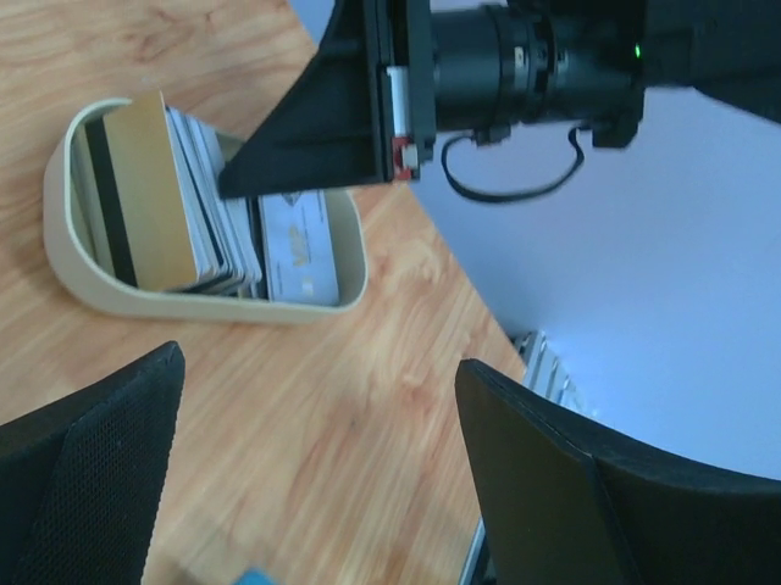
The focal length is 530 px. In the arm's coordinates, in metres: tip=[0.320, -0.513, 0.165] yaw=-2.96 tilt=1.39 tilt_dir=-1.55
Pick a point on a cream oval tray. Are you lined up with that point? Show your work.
Cream oval tray: pixel (98, 289)
Spot straight below the gripper: (114, 435)
Error right in the image ~ -0.031 m
Error up in the image ~ 0.056 m
Image right, in the arm's axes = (cos(yaw), sin(yaw)) = (cos(-2.96), sin(-2.96)) = (-0.984, -0.181)
Image up, in the arm's axes = (-sin(yaw), cos(yaw)) = (0.181, -0.984)
Move = error right * image right + error up * image up = -0.031 * (-0.984, -0.181) + 0.056 * (0.181, -0.984) = (0.041, -0.049) m
Goal = tip + move = (0.320, -0.513) + (0.041, -0.049) = (0.361, -0.562) m
Distance to move = sqrt(0.041**2 + (-0.049)**2) = 0.064 m
Lined up (within 0.02 m)? 0.064 >= 0.02, so no
